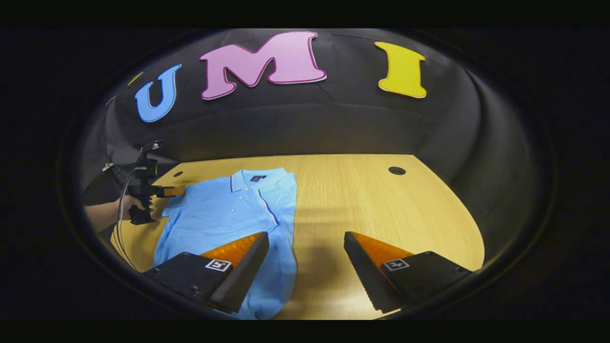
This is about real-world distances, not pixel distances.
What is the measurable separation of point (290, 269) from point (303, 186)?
0.804 feet

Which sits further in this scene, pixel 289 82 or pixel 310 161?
pixel 310 161

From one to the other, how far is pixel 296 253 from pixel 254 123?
0.458 meters

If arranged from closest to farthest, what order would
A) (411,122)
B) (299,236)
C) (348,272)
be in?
(348,272)
(299,236)
(411,122)

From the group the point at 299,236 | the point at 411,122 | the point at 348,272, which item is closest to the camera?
the point at 348,272

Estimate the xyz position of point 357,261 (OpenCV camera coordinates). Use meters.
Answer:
(0.045, 0.078, 0.101)

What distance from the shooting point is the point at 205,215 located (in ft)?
0.967

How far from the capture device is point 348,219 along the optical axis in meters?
0.270

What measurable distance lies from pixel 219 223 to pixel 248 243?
0.708 ft

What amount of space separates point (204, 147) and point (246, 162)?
0.257 meters

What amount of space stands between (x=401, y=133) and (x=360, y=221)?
0.418 meters

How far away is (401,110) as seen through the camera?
32.8cm

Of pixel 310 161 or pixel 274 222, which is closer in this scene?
pixel 274 222

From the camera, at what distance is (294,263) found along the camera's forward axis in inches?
7.68

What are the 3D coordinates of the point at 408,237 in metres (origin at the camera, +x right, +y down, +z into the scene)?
(0.200, 0.120, 0.201)

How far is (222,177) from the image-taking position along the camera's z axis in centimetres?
44.7

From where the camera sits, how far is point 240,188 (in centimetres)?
38.3

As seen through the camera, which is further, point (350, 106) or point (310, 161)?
point (310, 161)

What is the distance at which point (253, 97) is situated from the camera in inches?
13.63

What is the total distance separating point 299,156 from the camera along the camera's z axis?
1.798ft

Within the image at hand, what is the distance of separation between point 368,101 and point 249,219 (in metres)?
0.486

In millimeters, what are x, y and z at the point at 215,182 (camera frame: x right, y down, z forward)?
(-305, -1, 420)

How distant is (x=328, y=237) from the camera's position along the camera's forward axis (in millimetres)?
238
